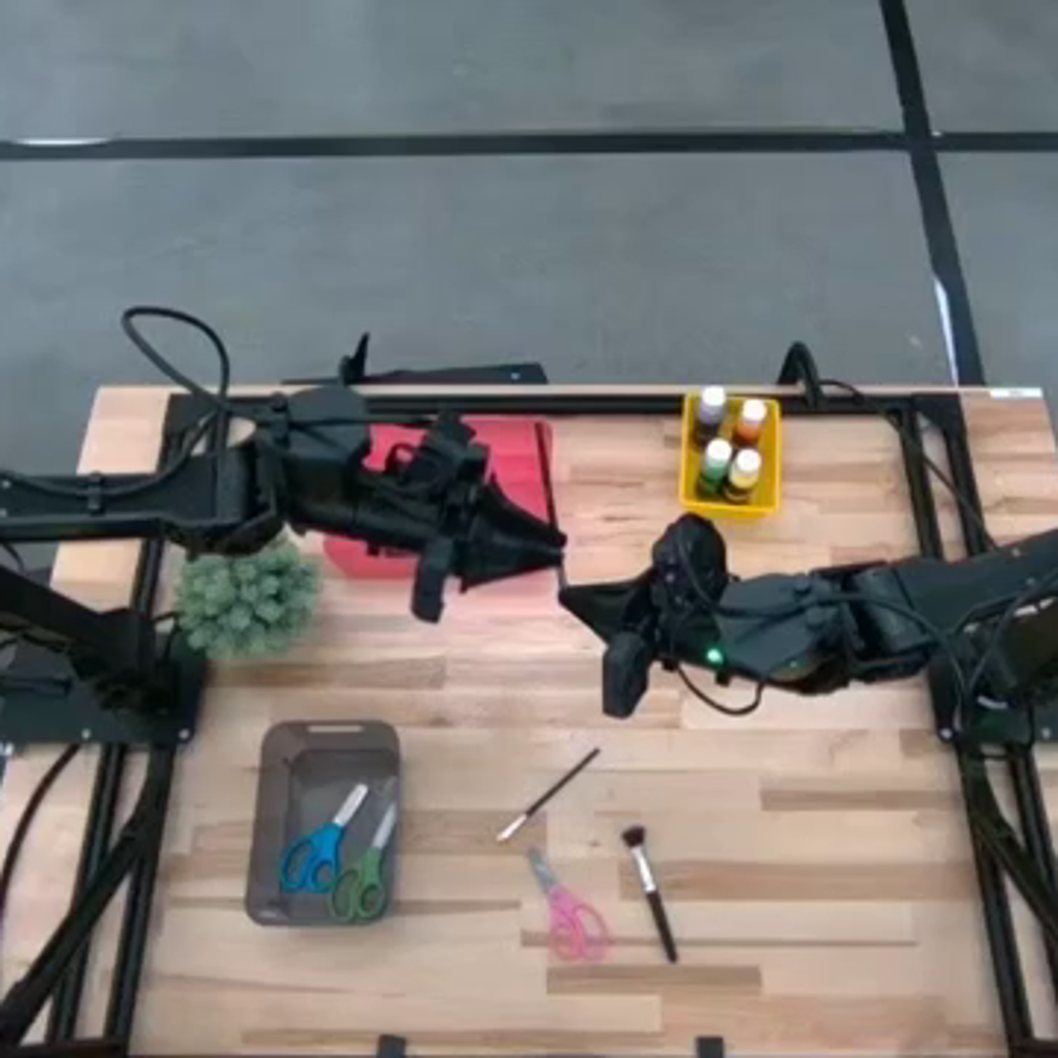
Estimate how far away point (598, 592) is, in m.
0.723
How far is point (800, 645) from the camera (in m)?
0.569
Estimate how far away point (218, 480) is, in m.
0.685
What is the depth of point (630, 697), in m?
0.640
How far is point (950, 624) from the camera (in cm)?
62.2
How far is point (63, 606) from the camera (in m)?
0.834
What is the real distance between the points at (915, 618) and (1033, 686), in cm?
34.9
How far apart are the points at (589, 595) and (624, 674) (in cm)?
10.6
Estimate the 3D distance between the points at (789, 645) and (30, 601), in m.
0.629
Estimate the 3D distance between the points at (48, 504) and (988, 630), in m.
0.818
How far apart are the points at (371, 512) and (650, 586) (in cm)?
21.7
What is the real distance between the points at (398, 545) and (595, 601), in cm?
15.5
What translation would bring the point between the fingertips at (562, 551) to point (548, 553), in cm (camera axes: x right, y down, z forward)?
-1.1, 0.2, -1.9
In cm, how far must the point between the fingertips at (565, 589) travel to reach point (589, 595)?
3.0
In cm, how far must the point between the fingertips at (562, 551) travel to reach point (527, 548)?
3.5
